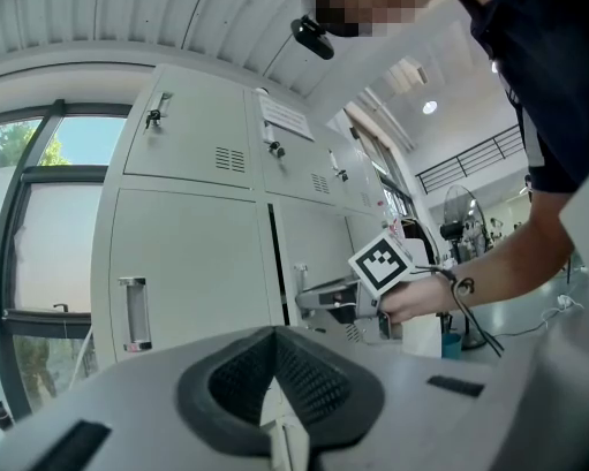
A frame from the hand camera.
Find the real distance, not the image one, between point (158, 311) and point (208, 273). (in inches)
3.8 inches

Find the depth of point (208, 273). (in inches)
10.1 inches

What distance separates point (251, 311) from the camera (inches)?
11.2 inches

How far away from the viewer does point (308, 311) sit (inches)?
12.5 inches

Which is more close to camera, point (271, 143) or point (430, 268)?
point (430, 268)

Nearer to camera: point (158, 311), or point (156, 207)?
point (158, 311)

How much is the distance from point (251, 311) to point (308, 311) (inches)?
4.3 inches

